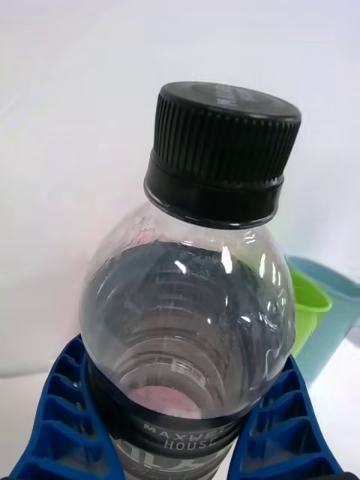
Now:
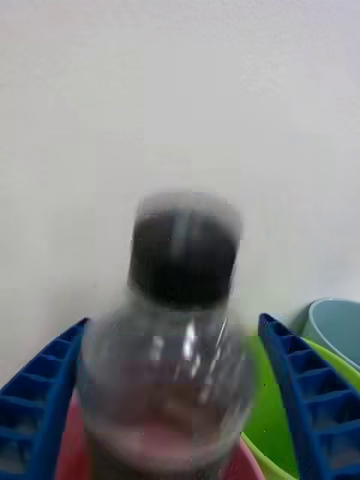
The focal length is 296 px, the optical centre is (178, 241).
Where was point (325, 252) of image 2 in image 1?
[299, 221]
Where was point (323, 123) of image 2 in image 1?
[304, 133]
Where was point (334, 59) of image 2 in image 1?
[312, 99]
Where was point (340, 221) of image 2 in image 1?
[310, 201]
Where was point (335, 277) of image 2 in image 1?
[304, 245]
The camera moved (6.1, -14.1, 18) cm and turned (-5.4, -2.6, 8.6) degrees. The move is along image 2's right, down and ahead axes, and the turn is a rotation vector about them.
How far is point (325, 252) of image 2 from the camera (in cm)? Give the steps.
Match in image 1: (299, 221)
Lens distortion: small
Without the rotation = (299, 221) rotated by (5.4, 2.6, -8.6) degrees = (310, 173)
Parallax in y = 173 − 252 = -79 px
Pixels from centre = 173 − 241 = -68 px
Depth = (focal length × move down − pixels from centre × move ahead) / parallax = (296 × (-14.1) − (-68) × 18) / (-79) = (-4173.6 − (-1224)) / (-79) = -2949.6 / (-79) = 37.3 cm
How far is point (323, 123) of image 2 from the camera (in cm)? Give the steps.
Match in image 1: (304, 133)
Lens distortion: small
Without the rotation = (304, 133) rotated by (5.4, 2.6, -8.6) degrees = (305, 77)
Parallax in y = 77 − 123 = -46 px
Pixels from centre = 77 − 241 = -164 px
Depth = (focal length × move down − pixels from centre × move ahead) / parallax = (296 × (-14.1) − (-164) × 18) / (-46) = (-4173.6 − (-2952)) / (-46) = -1221.6 / (-46) = 26.6 cm
